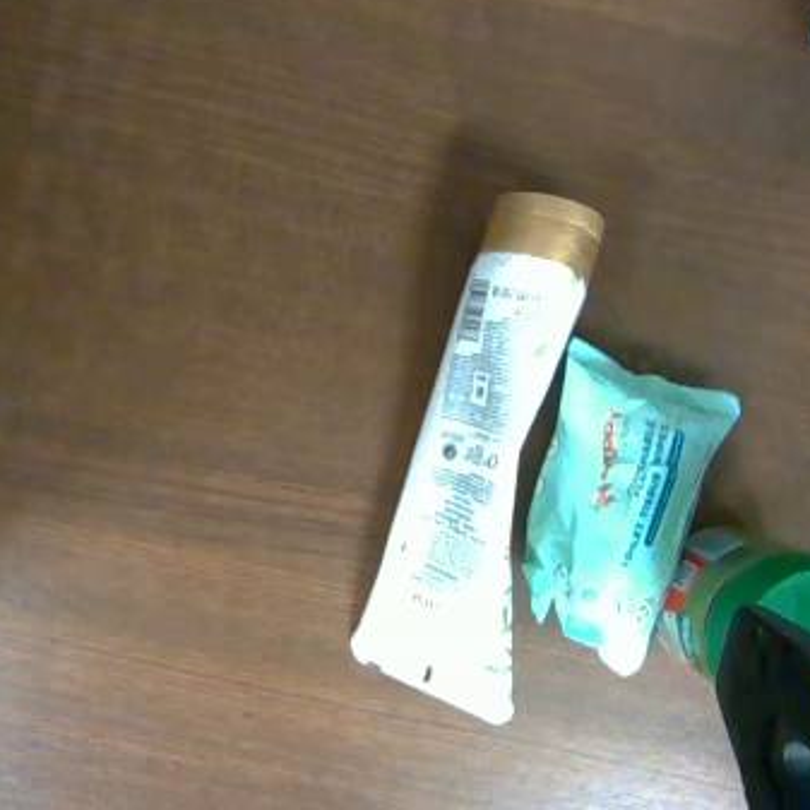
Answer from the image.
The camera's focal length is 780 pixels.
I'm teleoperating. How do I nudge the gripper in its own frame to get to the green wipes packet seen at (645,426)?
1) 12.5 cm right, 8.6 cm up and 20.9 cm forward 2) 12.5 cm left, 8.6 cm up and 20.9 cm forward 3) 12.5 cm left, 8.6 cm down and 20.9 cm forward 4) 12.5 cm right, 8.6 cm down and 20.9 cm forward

4) 12.5 cm right, 8.6 cm down and 20.9 cm forward

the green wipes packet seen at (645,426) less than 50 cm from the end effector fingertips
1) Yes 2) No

1) Yes

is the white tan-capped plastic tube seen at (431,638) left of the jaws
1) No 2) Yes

1) No

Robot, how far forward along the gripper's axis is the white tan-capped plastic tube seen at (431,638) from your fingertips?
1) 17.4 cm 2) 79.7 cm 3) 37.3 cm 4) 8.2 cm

1) 17.4 cm

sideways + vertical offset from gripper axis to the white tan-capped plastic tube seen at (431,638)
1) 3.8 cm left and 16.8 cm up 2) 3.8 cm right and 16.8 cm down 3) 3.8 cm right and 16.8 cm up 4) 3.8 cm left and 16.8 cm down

2) 3.8 cm right and 16.8 cm down

